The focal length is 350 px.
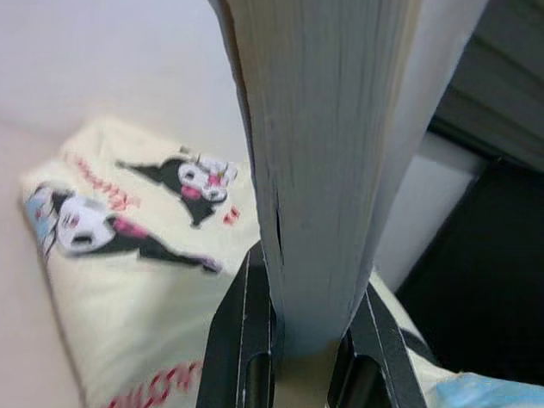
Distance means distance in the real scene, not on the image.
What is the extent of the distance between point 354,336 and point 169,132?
2.574ft

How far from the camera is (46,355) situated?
33.9 centimetres

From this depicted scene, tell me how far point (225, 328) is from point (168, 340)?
0.923 feet

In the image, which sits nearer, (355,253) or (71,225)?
(355,253)

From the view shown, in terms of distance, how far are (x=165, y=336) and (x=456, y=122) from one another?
2.850 feet

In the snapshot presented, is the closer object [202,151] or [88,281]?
[88,281]

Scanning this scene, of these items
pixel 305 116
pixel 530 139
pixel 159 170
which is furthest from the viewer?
pixel 530 139

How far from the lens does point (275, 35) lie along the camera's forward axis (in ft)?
0.173

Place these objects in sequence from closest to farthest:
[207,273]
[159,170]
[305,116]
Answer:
[305,116]
[207,273]
[159,170]

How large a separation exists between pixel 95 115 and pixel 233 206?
0.366m

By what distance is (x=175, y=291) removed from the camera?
1.185ft

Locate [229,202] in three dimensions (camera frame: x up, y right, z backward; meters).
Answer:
(0.003, -0.090, -0.744)

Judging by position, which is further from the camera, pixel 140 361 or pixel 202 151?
pixel 202 151

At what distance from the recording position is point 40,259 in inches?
17.44

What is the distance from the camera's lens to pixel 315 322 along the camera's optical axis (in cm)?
6.9

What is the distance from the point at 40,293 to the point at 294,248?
17.41 inches

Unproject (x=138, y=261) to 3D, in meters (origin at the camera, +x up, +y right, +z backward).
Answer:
(-0.061, -0.143, -0.376)

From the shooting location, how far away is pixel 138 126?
77.8 cm

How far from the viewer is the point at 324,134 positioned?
56 millimetres

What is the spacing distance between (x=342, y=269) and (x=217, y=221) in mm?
613

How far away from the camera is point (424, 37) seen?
5.2cm

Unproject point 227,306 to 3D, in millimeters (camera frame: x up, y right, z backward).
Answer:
(-22, -9, -74)

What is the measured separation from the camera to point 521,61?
85.0 centimetres
